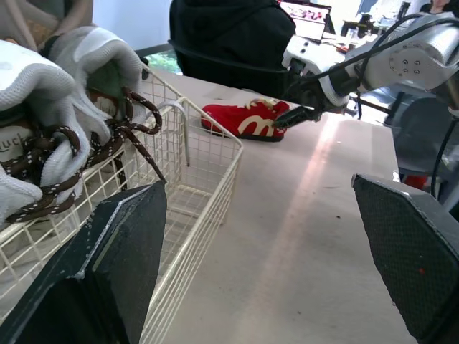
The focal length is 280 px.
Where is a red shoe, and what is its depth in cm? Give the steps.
Pixel: (249, 122)
Opposite edges: (243, 138), (246, 105)
Size in the image = √((246 - 243)² + (138 - 105)²) = 33 px
True size ≈ 5.7 cm
Depth = focal length · true size / size in the image = 280 · 5.7 / 33 = 48.4 cm
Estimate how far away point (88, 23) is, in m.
0.21
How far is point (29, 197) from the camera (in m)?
0.13
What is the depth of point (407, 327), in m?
0.07
